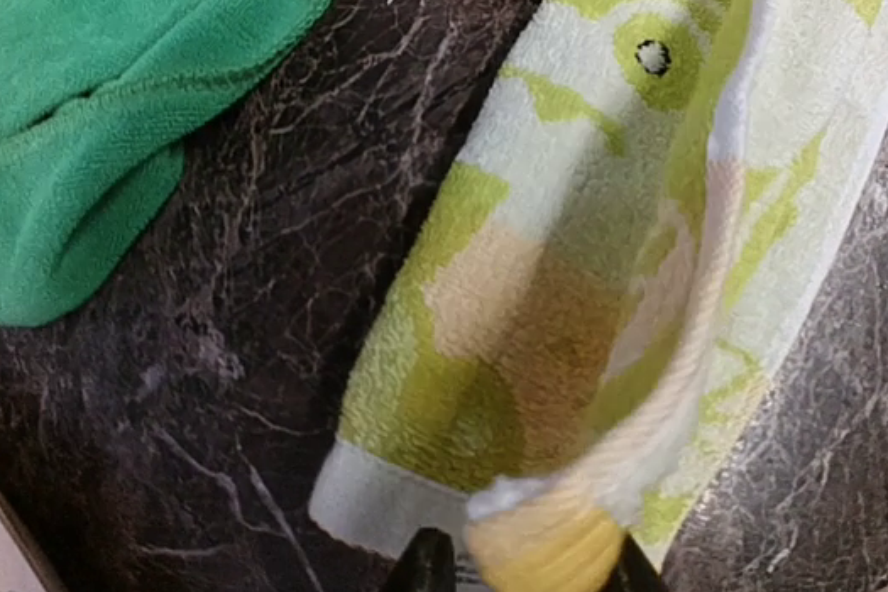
the towel at (602, 291) offset from the fingertips along pointing direction:
5.3 centimetres
the towel at (602, 291) vertical displacement from gripper boresight, wrist camera:
2.3 centimetres up
sideways offset of the towel at (602, 291) from fingertips:
1.9 centimetres right
